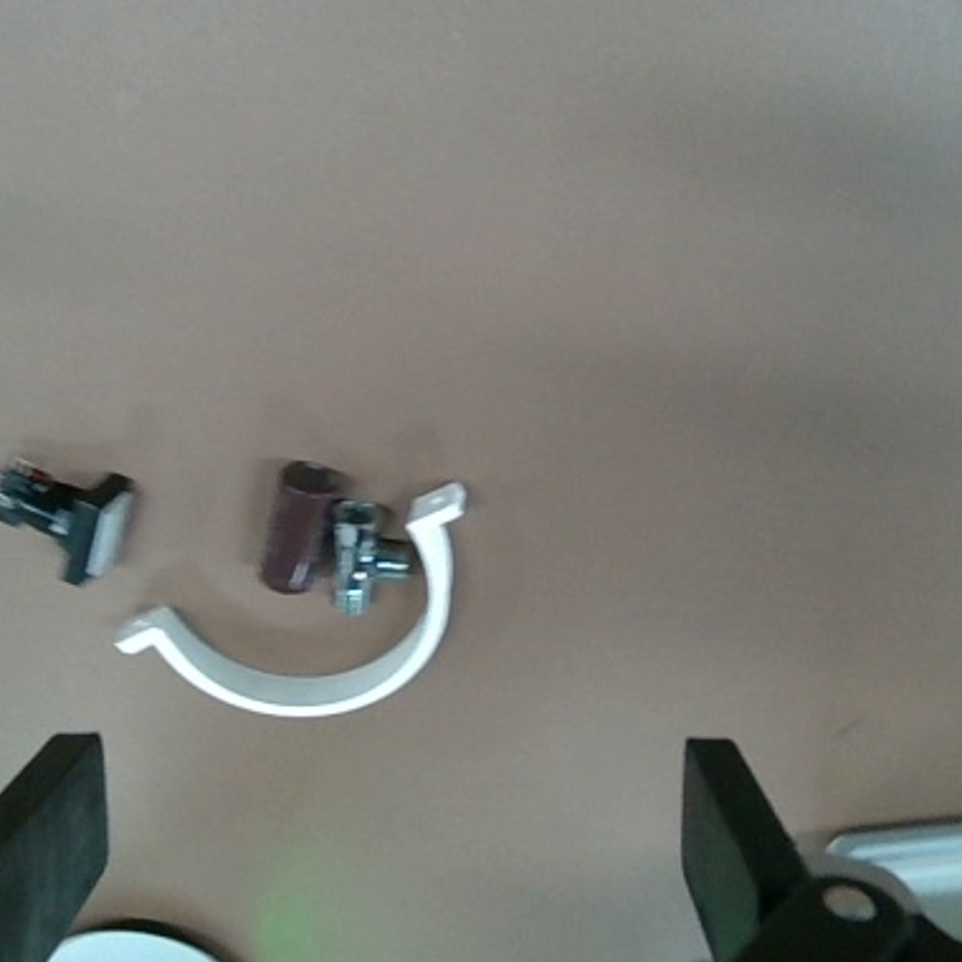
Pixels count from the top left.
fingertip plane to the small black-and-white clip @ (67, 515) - 0.32 metres.
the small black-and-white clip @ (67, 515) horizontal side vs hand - Left.
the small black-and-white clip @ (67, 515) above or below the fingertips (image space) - Above.
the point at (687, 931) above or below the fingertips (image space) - Below.
